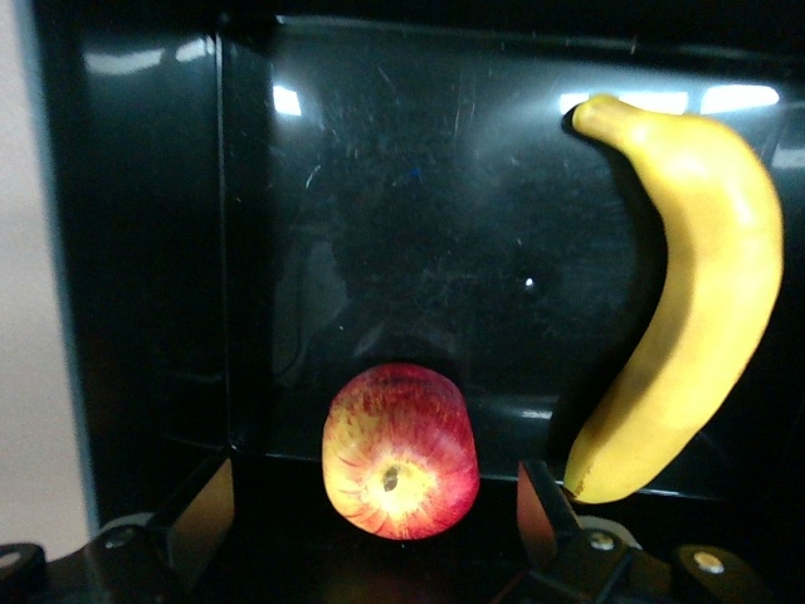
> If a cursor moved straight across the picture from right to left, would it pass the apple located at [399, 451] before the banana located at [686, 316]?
No.
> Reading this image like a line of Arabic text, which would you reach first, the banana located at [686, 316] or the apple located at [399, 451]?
The banana.
